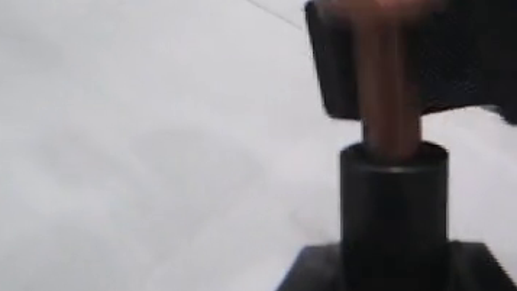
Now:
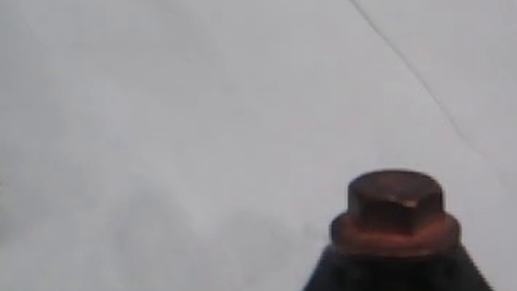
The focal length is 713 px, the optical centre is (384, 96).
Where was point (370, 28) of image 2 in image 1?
[253, 10]
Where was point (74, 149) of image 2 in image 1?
out of view
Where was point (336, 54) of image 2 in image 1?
[221, 40]
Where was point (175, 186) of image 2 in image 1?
[60, 194]
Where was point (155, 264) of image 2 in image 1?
[50, 268]
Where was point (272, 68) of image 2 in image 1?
[151, 68]
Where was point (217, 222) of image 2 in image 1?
[114, 216]
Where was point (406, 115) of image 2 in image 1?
[308, 77]
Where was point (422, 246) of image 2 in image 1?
on the gripper
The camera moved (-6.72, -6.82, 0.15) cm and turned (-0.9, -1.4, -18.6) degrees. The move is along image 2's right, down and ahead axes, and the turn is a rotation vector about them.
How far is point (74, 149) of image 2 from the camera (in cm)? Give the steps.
Match in image 1: out of view, so can't triangulate
Estimated depth ≈ 41.8 cm
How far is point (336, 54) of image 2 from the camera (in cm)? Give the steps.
Match in image 1: (221, 40)
Lens distortion: small
With the camera's turn undone = (221, 40) rotated by (0.9, 1.4, 18.6) degrees = (267, -17)
Shift in y = -17 − 54 = -71 px
Pixels from centre = -17 − 96 = -113 px
Depth = (focal length × move down − pixels from centre × move ahead) / shift = (713 × (-6.82) − (-113) × 0.15) / (-71) = (-4862.66 − (-16.95)) / (-71) = -4845.71 / (-71) = 68.2 cm
